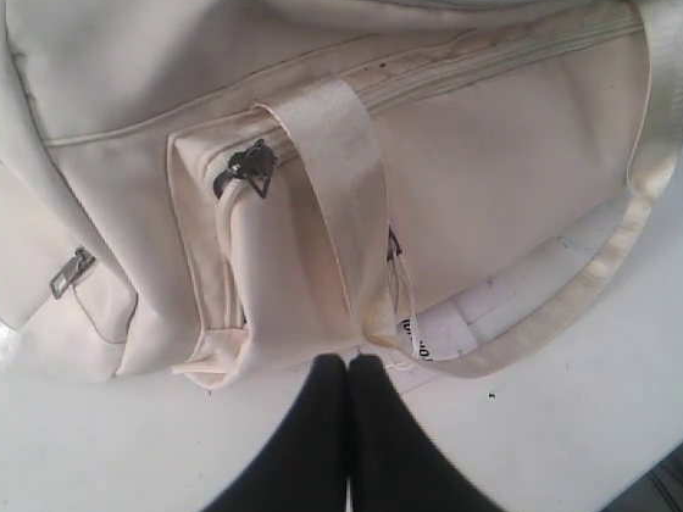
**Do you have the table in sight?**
Yes.

